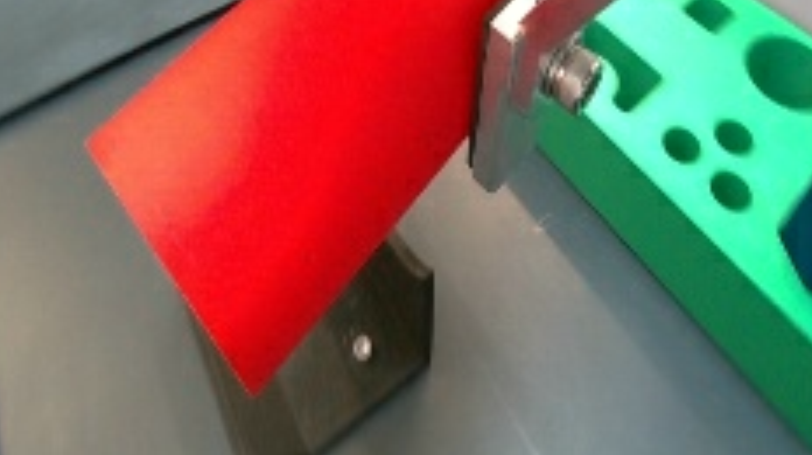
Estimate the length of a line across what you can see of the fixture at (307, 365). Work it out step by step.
Real span ≈ 11.0 cm
Edge pixels: (217, 400), (433, 318)
Apparent span = √((433 − 217)² + (400 − 318)²) = 231 px
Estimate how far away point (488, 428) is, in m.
0.290
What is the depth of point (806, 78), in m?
0.352
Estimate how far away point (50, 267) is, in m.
0.346
